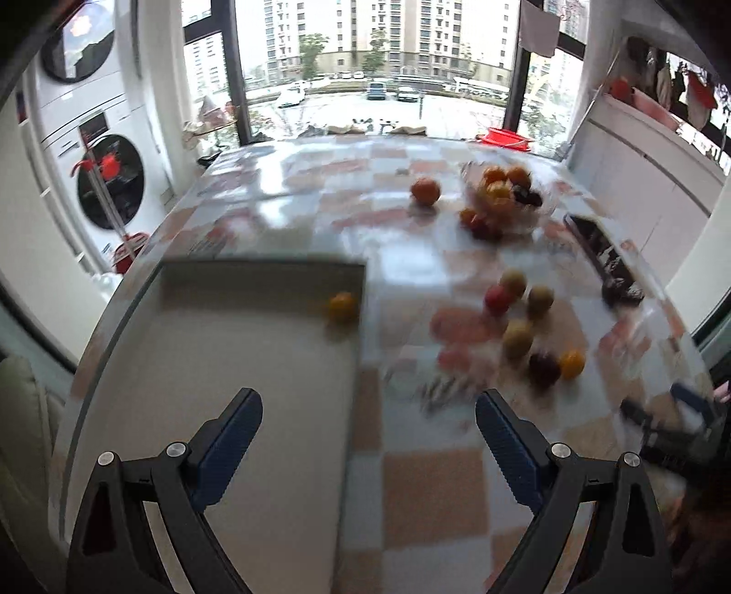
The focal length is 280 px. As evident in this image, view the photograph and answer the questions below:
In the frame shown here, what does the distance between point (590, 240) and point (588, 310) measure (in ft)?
0.46

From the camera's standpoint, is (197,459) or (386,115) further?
(386,115)

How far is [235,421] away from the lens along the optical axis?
85 mm

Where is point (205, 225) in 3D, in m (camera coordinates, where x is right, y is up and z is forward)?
(-0.212, 0.115, 0.312)

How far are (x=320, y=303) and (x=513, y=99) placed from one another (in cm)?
187.9

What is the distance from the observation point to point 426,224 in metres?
0.30

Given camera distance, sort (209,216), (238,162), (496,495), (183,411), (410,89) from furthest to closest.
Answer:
(410,89) > (238,162) > (209,216) > (183,411) > (496,495)

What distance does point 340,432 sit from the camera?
16.5 centimetres

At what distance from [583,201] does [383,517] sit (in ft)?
1.82

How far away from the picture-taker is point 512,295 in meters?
0.23

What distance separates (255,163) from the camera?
16.97 inches

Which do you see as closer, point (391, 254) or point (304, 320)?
point (304, 320)

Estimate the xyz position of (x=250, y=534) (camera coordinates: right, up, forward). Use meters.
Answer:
(-0.069, -0.131, 0.117)

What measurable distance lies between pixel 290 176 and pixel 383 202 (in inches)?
6.48

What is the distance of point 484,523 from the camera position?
0.12m

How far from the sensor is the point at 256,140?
1416 mm

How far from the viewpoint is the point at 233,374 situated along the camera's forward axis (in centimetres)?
18.5

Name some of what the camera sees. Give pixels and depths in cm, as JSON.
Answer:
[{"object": "checkered tablecloth", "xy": [429, 485], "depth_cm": 14.3}, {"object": "shallow white tray", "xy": [256, 366], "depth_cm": 19.0}, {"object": "lone orange", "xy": [426, 191], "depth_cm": 30.7}]
